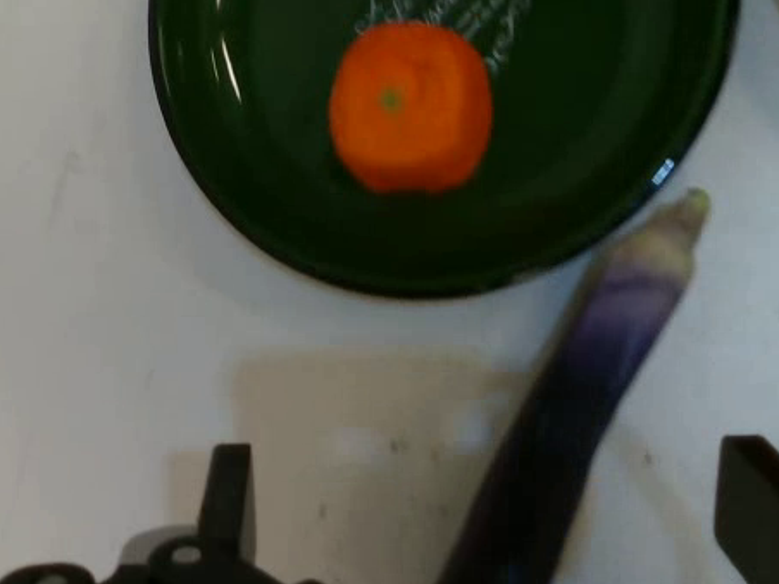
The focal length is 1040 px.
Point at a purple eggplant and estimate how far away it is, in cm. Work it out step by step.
Position in the image: (581, 395)
Endpoints: (526, 399), (604, 434)
Span in pixels = √((604 − 526)² + (434 − 399)²) = 85 px
Physical span ≈ 3.0 cm
Distance = focal length × physical span / span in pixels = 1040 × 3.0 / 85 = 36.7 cm
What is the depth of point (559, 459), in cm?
37.4
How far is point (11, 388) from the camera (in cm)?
47.2
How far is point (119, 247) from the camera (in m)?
0.461
